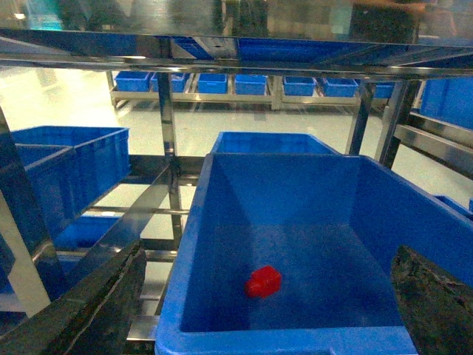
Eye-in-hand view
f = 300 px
Measured end to end, the red block is approximately 0.06 meters.
The estimated depth of the red block from the camera is 0.46 meters.
The red block measures 0.04 meters across.
